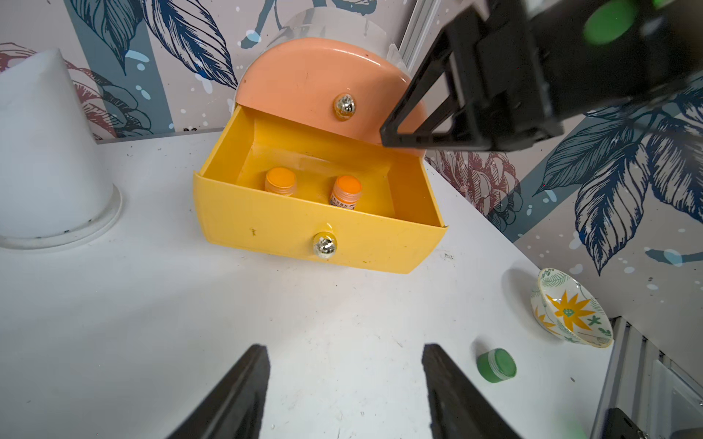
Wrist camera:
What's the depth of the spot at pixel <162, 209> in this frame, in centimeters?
35.1 centimeters
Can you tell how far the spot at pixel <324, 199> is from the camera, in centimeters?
31.3 centimeters
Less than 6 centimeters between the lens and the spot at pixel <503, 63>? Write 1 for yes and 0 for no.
0
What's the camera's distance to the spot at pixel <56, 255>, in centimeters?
27.7 centimeters
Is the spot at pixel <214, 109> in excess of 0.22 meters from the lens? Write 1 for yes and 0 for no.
1
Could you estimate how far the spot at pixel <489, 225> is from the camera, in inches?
22.0 inches
